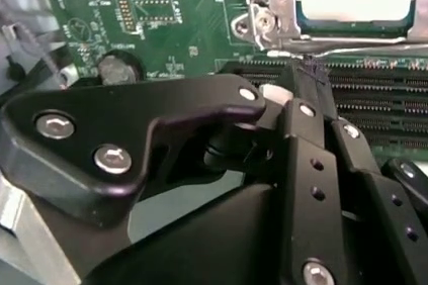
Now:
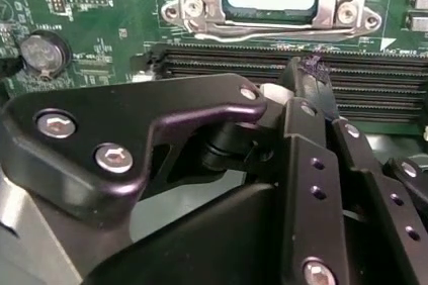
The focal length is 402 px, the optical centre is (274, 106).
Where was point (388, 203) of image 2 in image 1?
on the gripper
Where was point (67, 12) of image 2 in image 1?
[138, 31]
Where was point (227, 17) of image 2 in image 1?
[303, 31]
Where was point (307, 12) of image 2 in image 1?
[400, 23]
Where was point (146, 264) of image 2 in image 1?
on the gripper
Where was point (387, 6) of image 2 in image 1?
out of view
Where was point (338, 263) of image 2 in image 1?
on the gripper
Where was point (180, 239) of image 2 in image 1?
on the gripper
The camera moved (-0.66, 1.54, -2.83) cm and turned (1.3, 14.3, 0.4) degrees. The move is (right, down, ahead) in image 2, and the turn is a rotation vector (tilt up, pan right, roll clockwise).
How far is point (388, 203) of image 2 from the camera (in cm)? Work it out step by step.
In image 1: it moves with the camera, so can't triangulate
Depth by eye: about 9.1 cm
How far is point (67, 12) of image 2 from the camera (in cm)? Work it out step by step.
In image 1: (138, 31)
Lens distortion: small
Without the rotation = (138, 31) rotated by (-1.3, -14.3, -0.4) degrees = (13, 33)
Disparity in x = 13 - 67 = -54 px
Pixels from centre = 13 - 274 = -261 px
Depth = (focal length * move right - pixels from centre * move ahead) / disparity = (402 * (-0.66) - (-261) * (-2.83)) / (-54) = (-265.32 - 738.63) / (-54) = -1003.95 / (-54) = 18.6 cm
